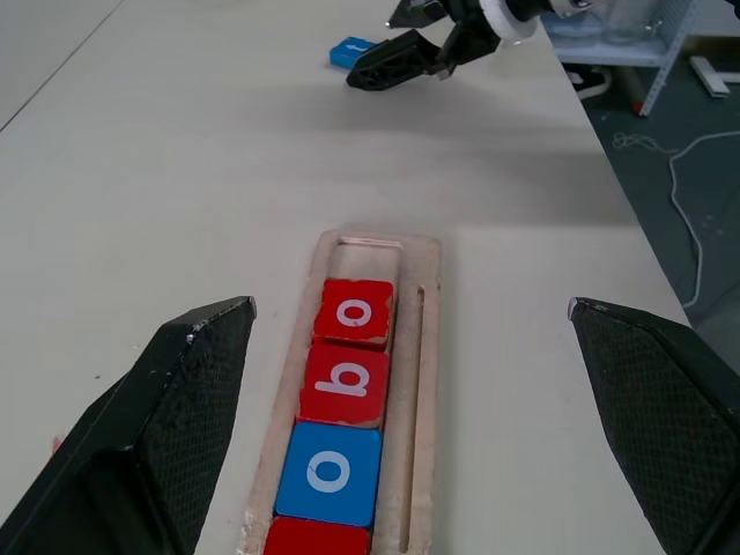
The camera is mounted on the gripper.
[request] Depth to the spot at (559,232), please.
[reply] 23.3 cm
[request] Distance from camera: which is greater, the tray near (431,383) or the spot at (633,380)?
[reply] The tray near (431,383)
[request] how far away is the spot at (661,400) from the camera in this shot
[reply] 7.0 cm
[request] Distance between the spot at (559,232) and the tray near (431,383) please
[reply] 11.3 cm
